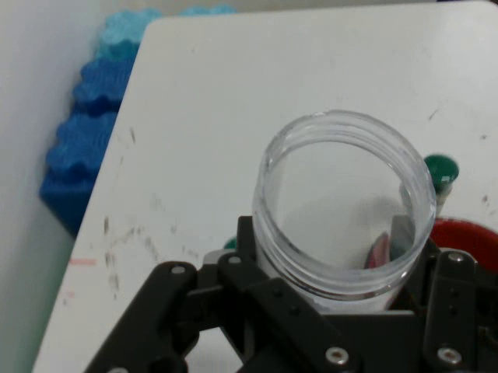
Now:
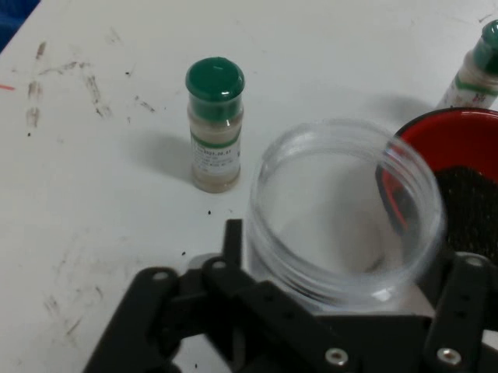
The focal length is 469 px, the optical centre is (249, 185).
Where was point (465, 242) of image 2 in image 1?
hidden
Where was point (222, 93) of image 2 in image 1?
hidden
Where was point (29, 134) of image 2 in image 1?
[114, 296]
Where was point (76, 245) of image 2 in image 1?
out of view
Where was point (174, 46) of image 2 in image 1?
[201, 198]
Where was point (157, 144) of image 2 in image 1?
hidden
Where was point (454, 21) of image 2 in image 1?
[408, 123]
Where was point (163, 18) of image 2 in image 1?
[188, 175]
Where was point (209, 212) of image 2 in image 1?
hidden
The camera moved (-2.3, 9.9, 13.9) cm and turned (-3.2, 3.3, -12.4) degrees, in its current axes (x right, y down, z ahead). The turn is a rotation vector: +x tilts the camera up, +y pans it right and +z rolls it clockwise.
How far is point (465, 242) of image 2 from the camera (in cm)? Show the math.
Match in image 1: hidden, so can't triangulate
Depth by eye: about 31.8 cm
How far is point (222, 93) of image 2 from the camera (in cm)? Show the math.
Match in image 1: hidden, so can't triangulate
Depth by eye: about 28.3 cm
